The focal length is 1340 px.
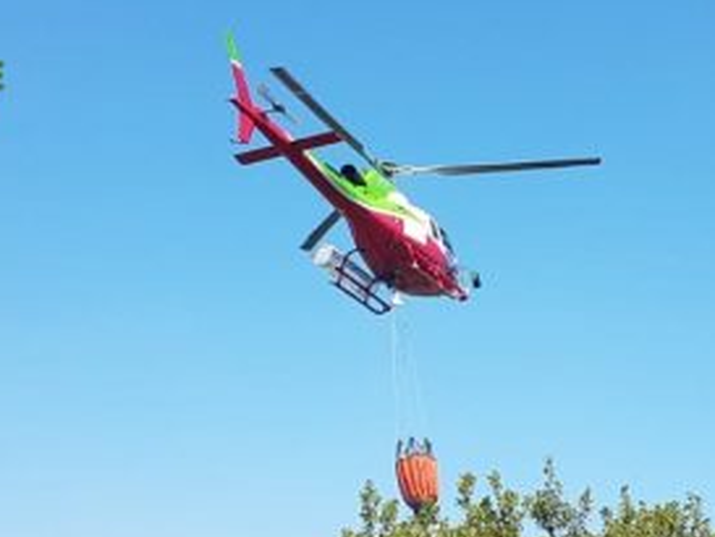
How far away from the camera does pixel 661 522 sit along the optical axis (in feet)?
92.5

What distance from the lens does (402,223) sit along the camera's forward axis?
33166 mm

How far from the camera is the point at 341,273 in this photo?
1341 inches

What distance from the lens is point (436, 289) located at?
3508 centimetres

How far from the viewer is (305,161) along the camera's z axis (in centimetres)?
3187

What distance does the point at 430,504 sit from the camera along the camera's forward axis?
98.0 ft

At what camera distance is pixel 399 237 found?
33140mm

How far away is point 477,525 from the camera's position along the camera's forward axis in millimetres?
27691
